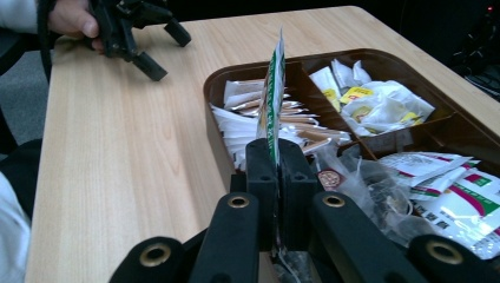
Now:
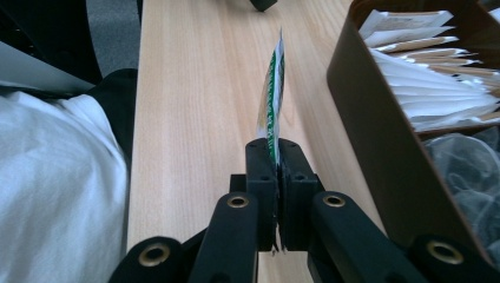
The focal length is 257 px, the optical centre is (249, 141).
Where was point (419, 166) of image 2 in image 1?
hidden
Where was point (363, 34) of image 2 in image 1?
[226, 97]
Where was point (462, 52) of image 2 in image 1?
[296, 103]
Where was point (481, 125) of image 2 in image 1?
hidden
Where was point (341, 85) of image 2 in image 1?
[211, 138]
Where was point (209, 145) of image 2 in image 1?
[105, 201]
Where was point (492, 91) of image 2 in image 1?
[299, 133]
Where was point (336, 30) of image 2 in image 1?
hidden
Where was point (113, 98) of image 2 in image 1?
[21, 169]
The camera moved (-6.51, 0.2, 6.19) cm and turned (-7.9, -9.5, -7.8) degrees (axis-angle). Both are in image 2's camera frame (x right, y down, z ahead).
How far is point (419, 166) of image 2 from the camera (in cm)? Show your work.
In image 1: hidden, so can't triangulate
Depth by eye ~ 12.9 cm
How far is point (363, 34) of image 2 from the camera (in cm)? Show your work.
In image 1: (226, 97)
Lens distortion: small
With the camera's turn undone = (226, 97) rotated by (7.9, 9.5, 7.8) degrees = (277, 59)
Disparity in x = 277 - 363 = -86 px
Pixels from centre = 277 - 249 = 28 px
Depth = (focal length * move right - pixels from centre * move ahead) / disparity = (257 * (-6.51) - 28 * 6.19) / (-86) = (-1673.07 - 173.32) / (-86) = -1846.39 / (-86) = 21.5 cm
